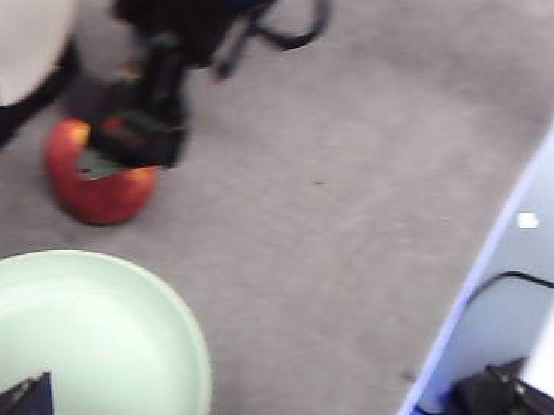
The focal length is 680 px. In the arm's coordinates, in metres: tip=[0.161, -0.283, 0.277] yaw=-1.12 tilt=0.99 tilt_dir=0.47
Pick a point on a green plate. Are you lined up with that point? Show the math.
Green plate: at (122, 403)
Where the gripper would land if it went straight down: below the image
Error right in the image ≈ -0.095 m
Error up in the image ≈ 0.115 m
Image right, in the arm's axes = (cos(yaw), sin(yaw)) = (cos(-1.12), sin(-1.12)) = (0.436, -0.900)
Image up, in the arm's axes = (-sin(yaw), cos(yaw)) = (0.900, 0.436)
Move = error right * image right + error up * image up = -0.095 * (0.436, -0.900) + 0.115 * (0.900, 0.436) = (0.062, 0.136) m
Goal = tip + move = (0.161, -0.283) + (0.062, 0.136) = (0.223, -0.147) m
Distance to move = sqrt(0.062^2 + 0.136^2) = 0.149 m
Lined up (within 0.02 m)? 0.149 >= 0.02, so no
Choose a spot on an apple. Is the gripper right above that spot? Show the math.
Apple: at (101, 201)
Where the gripper would land if it went straight down: below the image
Error right in the image ≈ -0.117 m
Error up in the image ≈ 0.243 m
Image right, in the arm's axes = (cos(yaw), sin(yaw)) = (cos(-1.12), sin(-1.12)) = (0.436, -0.900)
Image up, in the arm's axes = (-sin(yaw), cos(yaw)) = (0.900, 0.436)
Move = error right * image right + error up * image up = -0.117 * (0.436, -0.900) + 0.243 * (0.900, 0.436) = (0.168, 0.211) m
Goal = tip + move = (0.161, -0.283) + (0.168, 0.211) = (0.329, -0.072) m
Distance to move = sqrt(0.168^2 + 0.211^2) = 0.270 m
Lined up (within 0.02 m)? 0.270 >= 0.02, so no
